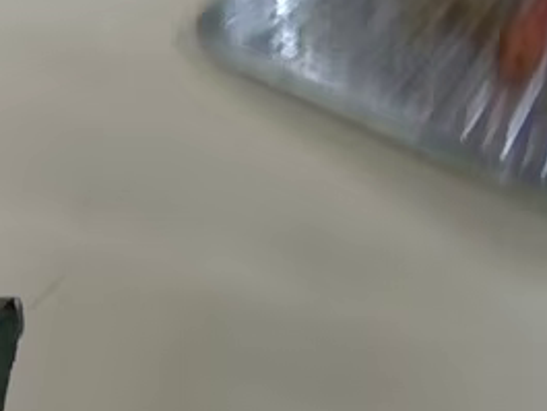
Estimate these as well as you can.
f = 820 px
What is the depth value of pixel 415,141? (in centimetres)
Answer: Around 26.2 centimetres
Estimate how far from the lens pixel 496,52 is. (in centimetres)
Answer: Around 30.5 centimetres
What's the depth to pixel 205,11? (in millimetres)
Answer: Around 281 millimetres
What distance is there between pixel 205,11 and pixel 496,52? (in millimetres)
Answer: Around 107 millimetres
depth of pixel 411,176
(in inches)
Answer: Around 9.8 inches
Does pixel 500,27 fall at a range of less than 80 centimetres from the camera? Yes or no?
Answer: Yes
